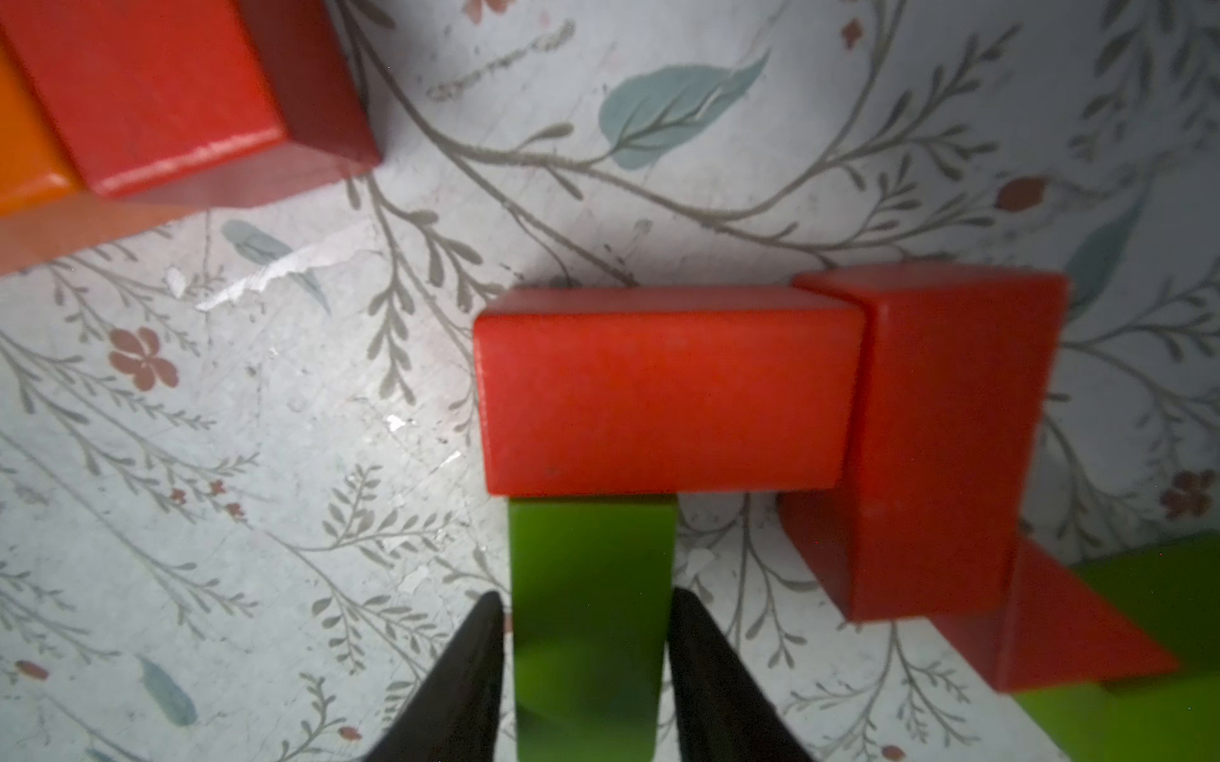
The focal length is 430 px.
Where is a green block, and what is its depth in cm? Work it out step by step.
Location: (591, 551)
Edges: (513, 629), (666, 629)
Span in pixels = 666 - 513 = 153 px
Actual span ≈ 2.8 cm
Depth = focal length * actual span / span in pixels = 430 * 2.8 / 153 = 7.9 cm
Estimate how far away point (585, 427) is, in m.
0.068
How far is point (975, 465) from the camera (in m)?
0.071
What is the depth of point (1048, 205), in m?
0.088
